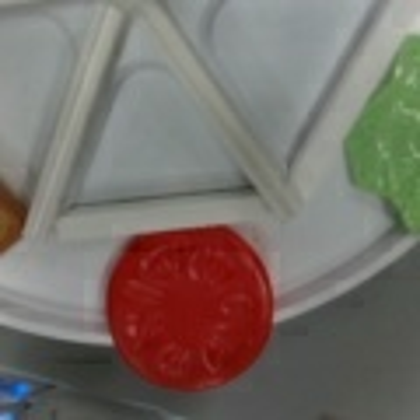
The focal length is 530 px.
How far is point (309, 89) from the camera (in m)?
0.18
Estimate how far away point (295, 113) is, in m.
0.18
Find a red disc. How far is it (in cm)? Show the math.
Position in the image: (187, 306)
Edge pixels: (110, 309), (271, 309)
Span in the image = 271 - 110 = 161 px
Actual span ≈ 6.2 cm
Distance from the camera = focal length × actual span / span in the image = 530 × 6.2 / 161 = 20.4 cm
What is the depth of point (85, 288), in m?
0.21
